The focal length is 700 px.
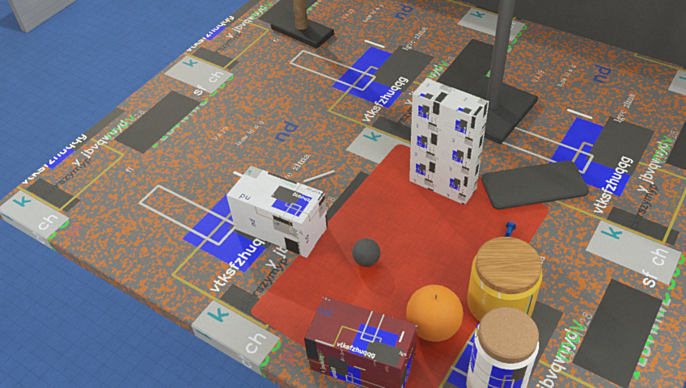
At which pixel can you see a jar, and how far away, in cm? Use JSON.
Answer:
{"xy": [503, 350], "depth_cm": 73.2}

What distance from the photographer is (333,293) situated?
37.34 inches

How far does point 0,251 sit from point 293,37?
4.574ft

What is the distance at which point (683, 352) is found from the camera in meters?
0.867

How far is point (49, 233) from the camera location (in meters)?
1.045

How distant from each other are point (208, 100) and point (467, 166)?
499mm

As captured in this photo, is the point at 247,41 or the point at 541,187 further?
the point at 247,41

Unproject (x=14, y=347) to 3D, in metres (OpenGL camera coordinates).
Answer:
(-0.927, -0.434, -1.963)

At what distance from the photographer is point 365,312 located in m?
0.836

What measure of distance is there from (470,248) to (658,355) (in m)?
0.273

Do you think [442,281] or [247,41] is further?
[247,41]

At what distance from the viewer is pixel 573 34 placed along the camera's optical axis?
1309mm

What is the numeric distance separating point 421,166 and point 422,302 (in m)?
0.253

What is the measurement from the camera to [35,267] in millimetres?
2151

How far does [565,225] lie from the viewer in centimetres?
100.9

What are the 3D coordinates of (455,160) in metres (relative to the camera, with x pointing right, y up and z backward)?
(0.159, 0.048, -0.989)

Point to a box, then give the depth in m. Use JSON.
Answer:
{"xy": [360, 345], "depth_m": 0.806}

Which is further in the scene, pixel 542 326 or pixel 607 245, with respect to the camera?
pixel 607 245

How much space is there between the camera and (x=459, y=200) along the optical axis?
1041mm
